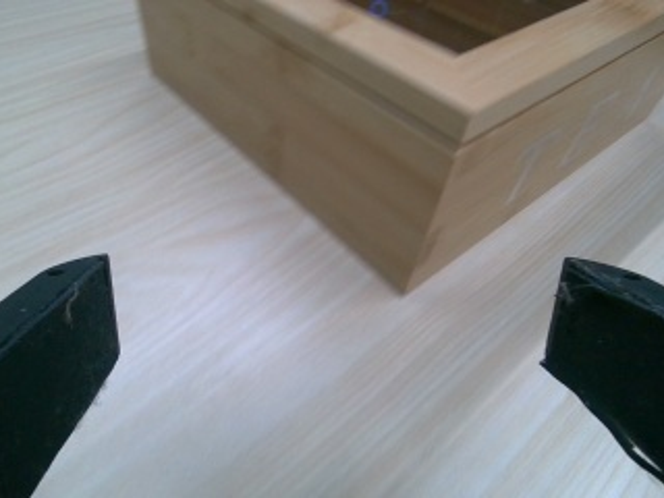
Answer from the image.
Between the point at (131, 281) and the point at (303, 407), how far is it in millimetres?
=> 90 millimeters
From the camera, how far is the point at (268, 424) in millimetres?
=> 151 millimeters
Could you estimate how far the point at (262, 23) is from the camera in millimetres?
=> 181 millimeters
From this vantage point, how far off is the point at (492, 312) in millimetres?
=> 192 millimeters
What's the straight distance from the point at (258, 440) over to the point at (492, 312) in millimetres?
=> 108 millimeters
what depth is the point at (382, 181) at
Give it in millimetres.
=> 170 millimeters
In this picture, how far from the camera is the point at (303, 407) in millimetres?
=> 156 millimeters
